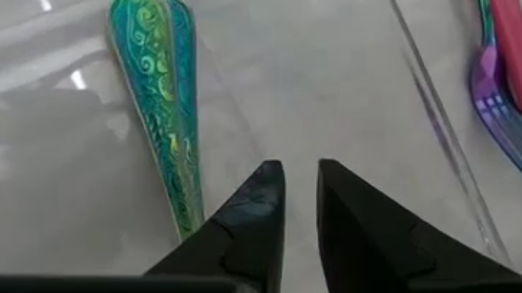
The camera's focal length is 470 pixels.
Query: Is the claim 'the pink handle is not on the right side of the photo' correct?
Result: No
Query: If the image centre were the origin and the x-axis pointed left, would the pink handle's x value be negative or positive?
Result: Negative
